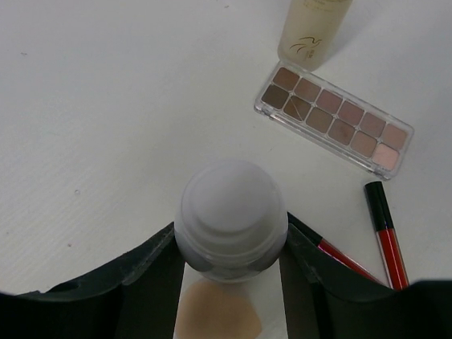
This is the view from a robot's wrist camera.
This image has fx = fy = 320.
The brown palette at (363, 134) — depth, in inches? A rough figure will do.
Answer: approx. 10 inches
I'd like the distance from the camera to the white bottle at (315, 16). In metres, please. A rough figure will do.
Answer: approx. 0.22 metres
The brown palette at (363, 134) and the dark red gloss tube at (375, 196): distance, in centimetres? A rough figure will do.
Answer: approx. 6 centimetres
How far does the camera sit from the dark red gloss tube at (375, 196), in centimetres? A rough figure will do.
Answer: approx. 24 centimetres
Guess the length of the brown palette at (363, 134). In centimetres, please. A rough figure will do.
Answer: approx. 13 centimetres
